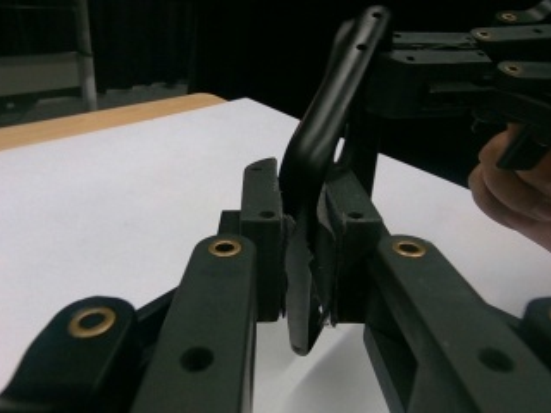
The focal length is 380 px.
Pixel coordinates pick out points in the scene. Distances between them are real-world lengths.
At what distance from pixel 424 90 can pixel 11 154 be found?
1.312 feet

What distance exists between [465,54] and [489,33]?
0.103 ft

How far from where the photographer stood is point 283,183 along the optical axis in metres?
0.101

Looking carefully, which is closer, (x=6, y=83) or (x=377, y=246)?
(x=377, y=246)

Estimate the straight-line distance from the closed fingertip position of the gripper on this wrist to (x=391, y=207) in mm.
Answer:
336

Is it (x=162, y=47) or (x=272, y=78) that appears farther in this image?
(x=162, y=47)

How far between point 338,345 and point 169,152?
293 millimetres

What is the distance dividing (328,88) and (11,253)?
0.887 feet

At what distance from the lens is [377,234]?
0.268 ft

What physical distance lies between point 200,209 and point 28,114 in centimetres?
196.4

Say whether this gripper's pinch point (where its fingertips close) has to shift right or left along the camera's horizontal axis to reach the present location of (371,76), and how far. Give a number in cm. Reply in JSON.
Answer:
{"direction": "right", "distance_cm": 3.0}

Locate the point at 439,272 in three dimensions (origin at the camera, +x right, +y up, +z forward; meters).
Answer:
(0.030, -0.012, 0.069)

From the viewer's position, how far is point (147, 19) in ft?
7.160

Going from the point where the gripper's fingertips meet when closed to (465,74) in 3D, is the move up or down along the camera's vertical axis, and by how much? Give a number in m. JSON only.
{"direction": "up", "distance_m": 0.043}

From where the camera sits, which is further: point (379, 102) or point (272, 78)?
point (272, 78)

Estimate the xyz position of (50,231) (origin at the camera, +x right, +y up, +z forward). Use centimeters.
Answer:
(-17.9, -2.0, 29.3)

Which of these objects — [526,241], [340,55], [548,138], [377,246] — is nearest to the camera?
[377,246]

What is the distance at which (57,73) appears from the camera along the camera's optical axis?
1.594 m

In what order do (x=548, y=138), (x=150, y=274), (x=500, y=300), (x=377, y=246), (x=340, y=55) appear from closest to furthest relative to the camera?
1. (x=377, y=246)
2. (x=340, y=55)
3. (x=548, y=138)
4. (x=150, y=274)
5. (x=500, y=300)

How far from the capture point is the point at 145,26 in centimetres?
219.6

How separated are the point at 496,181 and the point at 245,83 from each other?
4.833 feet

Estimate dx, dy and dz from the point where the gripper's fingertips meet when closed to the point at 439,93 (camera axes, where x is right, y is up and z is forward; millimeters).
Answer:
(57, 37, 29)

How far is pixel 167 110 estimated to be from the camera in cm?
58.7

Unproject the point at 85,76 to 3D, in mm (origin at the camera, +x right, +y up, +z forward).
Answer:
(-832, 569, 1614)

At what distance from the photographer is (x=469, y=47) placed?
0.150 meters

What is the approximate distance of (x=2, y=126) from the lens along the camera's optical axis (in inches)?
67.66

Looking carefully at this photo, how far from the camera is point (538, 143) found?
14.6cm
